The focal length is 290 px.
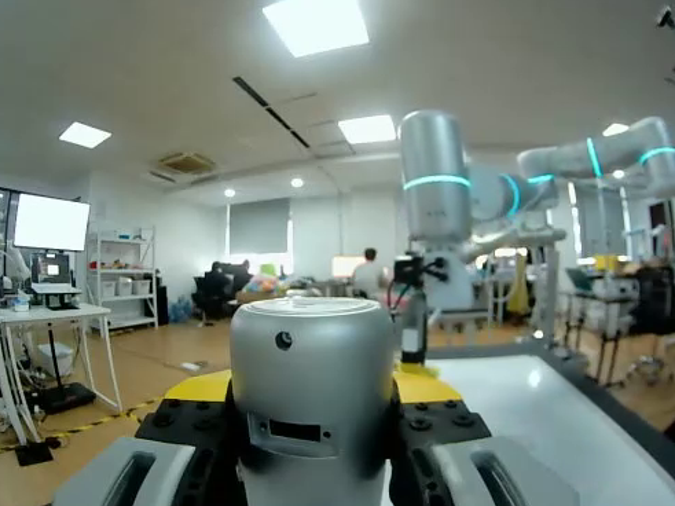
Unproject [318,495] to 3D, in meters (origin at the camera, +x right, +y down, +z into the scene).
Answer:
(-0.004, 0.072, 0.064)

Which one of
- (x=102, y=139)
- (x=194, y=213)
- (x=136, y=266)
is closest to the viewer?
(x=102, y=139)

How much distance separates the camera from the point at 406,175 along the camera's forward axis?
401 mm

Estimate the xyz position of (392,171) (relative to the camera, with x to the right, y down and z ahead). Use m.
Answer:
(0.888, -1.301, 4.480)

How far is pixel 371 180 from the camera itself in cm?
490.0

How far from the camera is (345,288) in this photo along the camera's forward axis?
488.3 centimetres

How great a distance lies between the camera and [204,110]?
99.47 inches

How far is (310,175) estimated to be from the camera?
4.560m

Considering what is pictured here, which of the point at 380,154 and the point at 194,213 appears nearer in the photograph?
the point at 380,154

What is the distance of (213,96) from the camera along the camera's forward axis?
7.623ft

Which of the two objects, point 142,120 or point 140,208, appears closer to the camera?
point 142,120

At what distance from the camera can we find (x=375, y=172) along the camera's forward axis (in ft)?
14.884

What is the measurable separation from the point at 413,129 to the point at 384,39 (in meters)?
1.994

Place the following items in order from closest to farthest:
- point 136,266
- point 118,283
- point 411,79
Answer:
point 411,79 → point 118,283 → point 136,266

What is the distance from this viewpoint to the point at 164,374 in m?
2.203

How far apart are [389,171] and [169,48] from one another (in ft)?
11.859

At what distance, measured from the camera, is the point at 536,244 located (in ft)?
5.706

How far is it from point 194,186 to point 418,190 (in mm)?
5093

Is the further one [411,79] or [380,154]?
[380,154]

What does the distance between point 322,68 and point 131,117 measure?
2.104 meters

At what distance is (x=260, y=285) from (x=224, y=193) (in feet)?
11.079

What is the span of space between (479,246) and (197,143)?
11.138ft

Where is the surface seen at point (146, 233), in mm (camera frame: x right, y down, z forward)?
(-3363, -346, 4351)
